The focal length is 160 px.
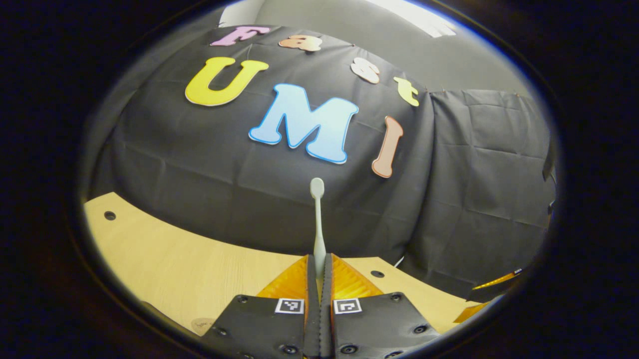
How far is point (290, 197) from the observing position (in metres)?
0.60

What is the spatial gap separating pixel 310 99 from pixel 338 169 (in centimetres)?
35.6

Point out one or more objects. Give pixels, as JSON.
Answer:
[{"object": "toothbrush", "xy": [318, 219]}]

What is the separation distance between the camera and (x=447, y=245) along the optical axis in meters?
0.77

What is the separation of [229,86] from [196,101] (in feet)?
0.50

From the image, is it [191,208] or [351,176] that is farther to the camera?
[351,176]

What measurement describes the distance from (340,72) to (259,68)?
0.39 m

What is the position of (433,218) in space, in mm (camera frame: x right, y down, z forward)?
(757, 275, 838)

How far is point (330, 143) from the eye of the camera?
631mm

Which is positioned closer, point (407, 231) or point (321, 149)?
point (321, 149)

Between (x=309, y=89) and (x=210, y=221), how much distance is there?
0.73 m

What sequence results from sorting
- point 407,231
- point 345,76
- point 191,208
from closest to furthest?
point 191,208 < point 345,76 < point 407,231

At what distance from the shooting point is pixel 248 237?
0.56 metres

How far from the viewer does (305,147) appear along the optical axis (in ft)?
1.96

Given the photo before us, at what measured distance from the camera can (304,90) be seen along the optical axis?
566 millimetres

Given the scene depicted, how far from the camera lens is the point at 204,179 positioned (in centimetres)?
47.0

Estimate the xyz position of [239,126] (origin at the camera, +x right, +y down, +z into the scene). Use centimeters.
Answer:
(-28.9, -22.6, 49.6)

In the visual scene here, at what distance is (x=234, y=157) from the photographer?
1.662 ft
